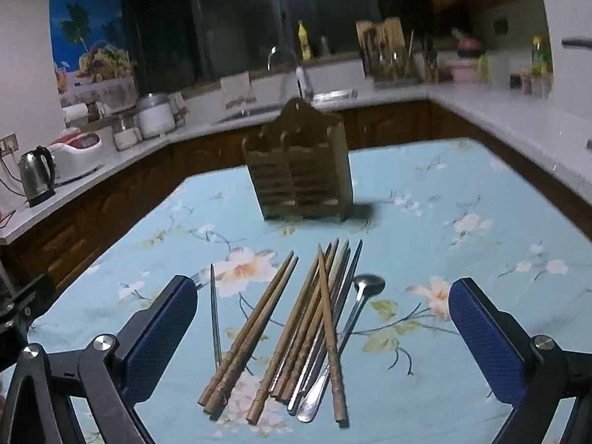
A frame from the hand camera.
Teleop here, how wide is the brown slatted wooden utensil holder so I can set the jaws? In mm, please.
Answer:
158 mm
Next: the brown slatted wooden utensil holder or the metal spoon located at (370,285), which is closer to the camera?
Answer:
the metal spoon
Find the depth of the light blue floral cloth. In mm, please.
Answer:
412 mm
